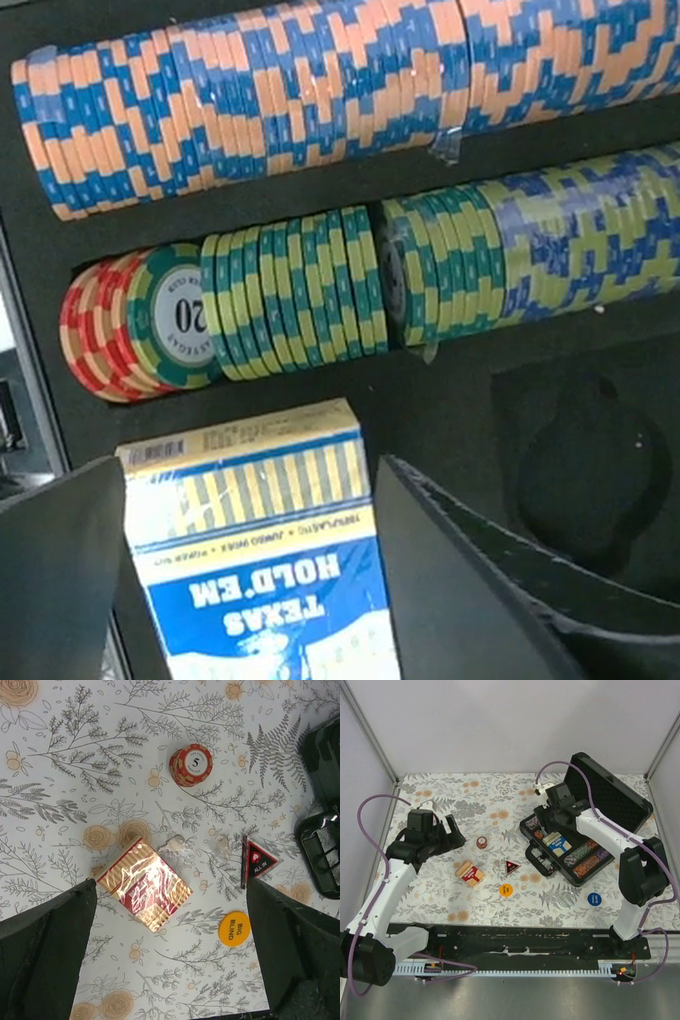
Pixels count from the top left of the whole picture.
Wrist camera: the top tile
What is the fingertip distance to the blue card deck seen at column 262, row 591, in cm?
6.4

Does the case seen at column 626, row 482 appear on the left or right relative to the tool tip?
right

Would the case seen at column 626, row 482 remain out ahead of the end effector after it moves 5 cm forward? Yes or no?
no

